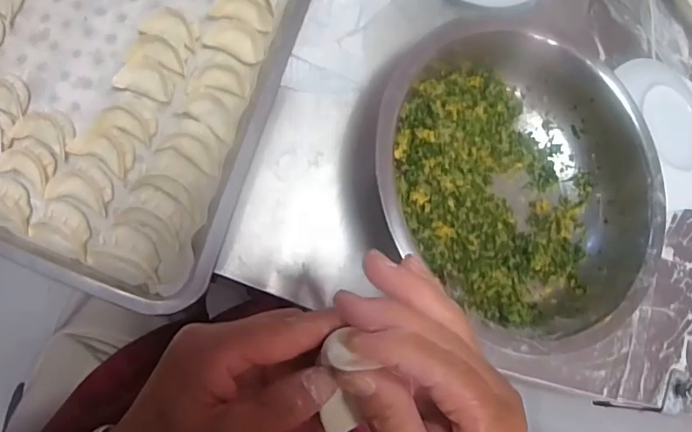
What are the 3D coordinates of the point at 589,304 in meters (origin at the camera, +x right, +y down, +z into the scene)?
(0.212, 0.081, 0.434)

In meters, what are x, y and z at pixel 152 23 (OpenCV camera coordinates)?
(-0.164, -0.163, 0.419)

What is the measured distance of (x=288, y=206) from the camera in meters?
0.471

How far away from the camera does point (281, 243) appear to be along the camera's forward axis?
47.6cm

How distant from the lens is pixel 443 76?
456mm

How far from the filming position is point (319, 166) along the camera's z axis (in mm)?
477

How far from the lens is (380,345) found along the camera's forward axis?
0.215 metres

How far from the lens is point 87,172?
375mm

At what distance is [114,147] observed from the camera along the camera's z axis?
0.391 m

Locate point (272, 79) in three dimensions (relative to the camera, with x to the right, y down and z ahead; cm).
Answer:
(-5.6, -10.5, 40.6)

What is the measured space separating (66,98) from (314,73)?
0.219 meters

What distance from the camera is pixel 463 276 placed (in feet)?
1.440

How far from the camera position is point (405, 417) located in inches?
8.86
